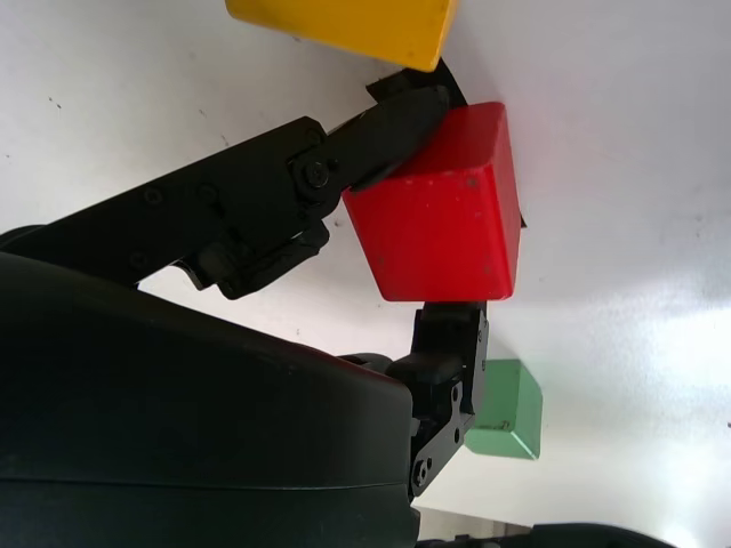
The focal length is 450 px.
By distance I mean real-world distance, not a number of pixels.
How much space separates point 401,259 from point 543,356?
6.64 inches

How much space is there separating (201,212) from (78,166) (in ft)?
0.665

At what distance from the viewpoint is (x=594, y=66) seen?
0.129m

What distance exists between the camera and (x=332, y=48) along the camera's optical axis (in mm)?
145

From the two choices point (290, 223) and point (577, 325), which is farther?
point (577, 325)

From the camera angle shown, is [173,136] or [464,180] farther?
[173,136]

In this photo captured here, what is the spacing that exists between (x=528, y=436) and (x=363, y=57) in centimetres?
23.0

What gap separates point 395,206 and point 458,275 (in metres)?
0.029

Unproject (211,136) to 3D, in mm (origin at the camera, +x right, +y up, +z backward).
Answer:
(-70, 60, -192)

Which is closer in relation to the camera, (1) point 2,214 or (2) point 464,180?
(2) point 464,180

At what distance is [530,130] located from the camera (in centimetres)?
15.1

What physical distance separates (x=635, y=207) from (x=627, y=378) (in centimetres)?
13.8

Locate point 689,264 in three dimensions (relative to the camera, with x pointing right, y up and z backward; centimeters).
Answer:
(12.6, 0.4, -17.8)

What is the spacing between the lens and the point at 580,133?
14.6 centimetres

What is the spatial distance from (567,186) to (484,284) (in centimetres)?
6.2

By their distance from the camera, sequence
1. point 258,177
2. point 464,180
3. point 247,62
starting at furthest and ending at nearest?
point 247,62, point 464,180, point 258,177

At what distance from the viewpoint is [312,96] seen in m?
0.162

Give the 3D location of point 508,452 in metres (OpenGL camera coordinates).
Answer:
(0.084, -0.112, -0.282)

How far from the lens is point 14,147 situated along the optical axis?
0.233 metres

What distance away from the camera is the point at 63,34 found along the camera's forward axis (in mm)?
170

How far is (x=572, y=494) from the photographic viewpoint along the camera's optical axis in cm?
47.5

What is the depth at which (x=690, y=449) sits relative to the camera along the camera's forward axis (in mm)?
314

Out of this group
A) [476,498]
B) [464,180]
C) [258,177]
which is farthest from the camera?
[476,498]
